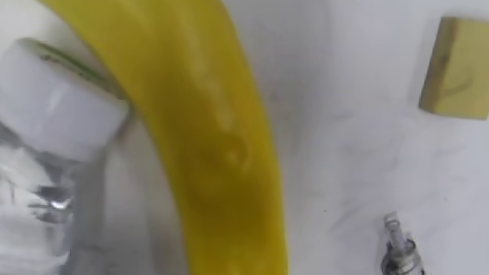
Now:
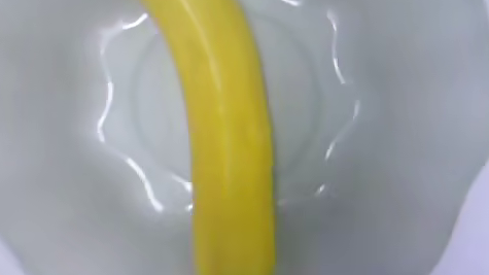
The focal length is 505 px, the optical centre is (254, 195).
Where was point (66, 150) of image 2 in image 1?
out of view
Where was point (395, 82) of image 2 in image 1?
out of view
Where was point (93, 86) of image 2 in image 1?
out of view
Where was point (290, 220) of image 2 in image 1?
out of view
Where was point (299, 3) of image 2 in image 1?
out of view
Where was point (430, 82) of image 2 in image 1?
out of view
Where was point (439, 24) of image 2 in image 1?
out of view
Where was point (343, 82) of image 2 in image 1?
out of view
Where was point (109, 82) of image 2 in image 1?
out of view
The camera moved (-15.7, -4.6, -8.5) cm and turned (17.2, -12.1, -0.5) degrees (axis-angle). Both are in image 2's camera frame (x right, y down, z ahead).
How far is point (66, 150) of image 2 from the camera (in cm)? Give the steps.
Same point in image 1: out of view, so can't triangulate
Depth by eye ≈ 23.0 cm
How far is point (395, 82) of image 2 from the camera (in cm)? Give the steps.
Same point in image 1: out of view, so can't triangulate
Depth by eye ≈ 23.6 cm
